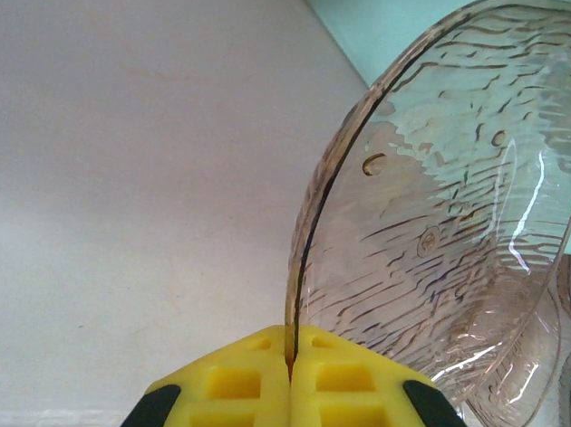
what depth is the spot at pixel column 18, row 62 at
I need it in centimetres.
~16 cm
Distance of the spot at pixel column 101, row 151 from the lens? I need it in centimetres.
~17 cm
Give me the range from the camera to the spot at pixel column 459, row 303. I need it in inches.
~7 in
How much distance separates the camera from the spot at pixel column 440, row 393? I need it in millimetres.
~60 mm
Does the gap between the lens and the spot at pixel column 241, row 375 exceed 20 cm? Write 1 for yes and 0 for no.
0
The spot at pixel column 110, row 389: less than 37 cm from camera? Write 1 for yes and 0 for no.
1
